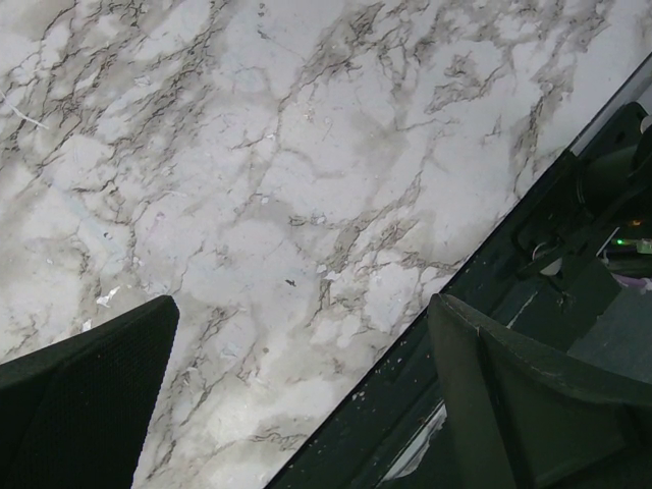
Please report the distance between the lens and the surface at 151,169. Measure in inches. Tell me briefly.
It's roughly 12.5 inches from the lens.
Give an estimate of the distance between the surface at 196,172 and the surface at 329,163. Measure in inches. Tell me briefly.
Estimated: 4.0 inches.
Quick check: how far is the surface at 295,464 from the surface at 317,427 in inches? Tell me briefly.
~1.2 inches
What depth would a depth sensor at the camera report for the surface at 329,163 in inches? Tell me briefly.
I'd estimate 13.8 inches.
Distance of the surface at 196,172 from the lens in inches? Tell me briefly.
Looks like 12.8 inches.
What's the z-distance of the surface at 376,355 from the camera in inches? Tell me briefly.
About 13.7 inches.
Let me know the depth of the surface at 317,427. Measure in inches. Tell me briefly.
13.0 inches or so.
